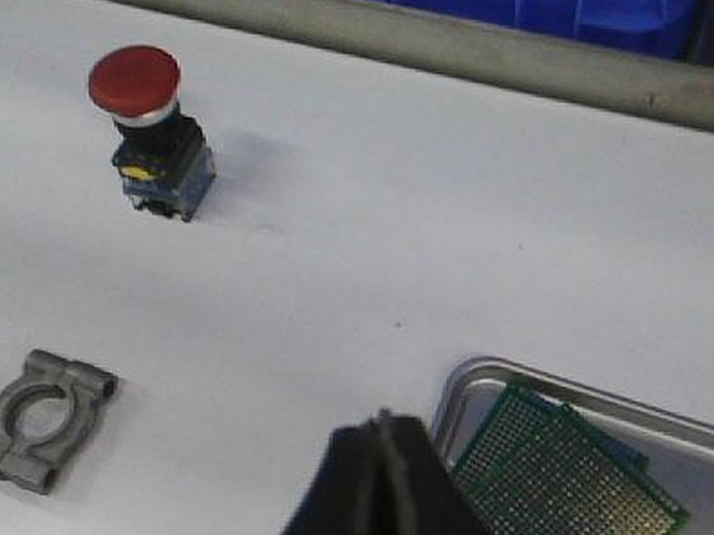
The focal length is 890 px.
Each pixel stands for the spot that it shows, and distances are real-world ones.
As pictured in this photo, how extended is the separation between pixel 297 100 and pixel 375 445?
375 millimetres

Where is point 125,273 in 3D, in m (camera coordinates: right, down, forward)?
(-0.105, 0.003, 0.405)

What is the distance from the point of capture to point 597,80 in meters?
0.434

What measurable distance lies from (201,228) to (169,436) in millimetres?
104

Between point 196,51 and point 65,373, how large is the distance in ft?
0.680

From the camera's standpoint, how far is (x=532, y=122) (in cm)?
44.4

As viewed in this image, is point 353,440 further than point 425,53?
No

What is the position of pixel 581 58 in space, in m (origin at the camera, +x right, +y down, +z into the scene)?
(0.108, -0.101, 0.428)

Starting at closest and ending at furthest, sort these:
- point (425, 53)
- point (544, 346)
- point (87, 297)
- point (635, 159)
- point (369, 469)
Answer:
point (369, 469) < point (544, 346) < point (87, 297) < point (635, 159) < point (425, 53)

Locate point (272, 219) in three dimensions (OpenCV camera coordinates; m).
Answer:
(-0.040, -0.023, 0.419)

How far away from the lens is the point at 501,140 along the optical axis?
43.8 centimetres

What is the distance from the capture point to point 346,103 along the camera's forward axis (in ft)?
1.508

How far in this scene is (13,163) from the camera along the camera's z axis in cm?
45.0

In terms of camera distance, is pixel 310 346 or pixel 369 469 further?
pixel 310 346

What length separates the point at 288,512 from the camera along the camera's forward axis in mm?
337

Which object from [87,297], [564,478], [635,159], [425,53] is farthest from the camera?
[425,53]

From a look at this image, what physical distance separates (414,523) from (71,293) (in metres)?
0.342

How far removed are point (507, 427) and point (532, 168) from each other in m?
0.138

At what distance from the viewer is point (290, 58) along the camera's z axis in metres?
0.482

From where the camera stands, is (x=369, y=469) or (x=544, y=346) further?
(x=544, y=346)

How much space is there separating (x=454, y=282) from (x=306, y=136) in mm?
115

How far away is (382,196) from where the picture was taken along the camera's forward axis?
16.65 inches

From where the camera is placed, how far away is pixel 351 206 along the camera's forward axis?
0.421 meters
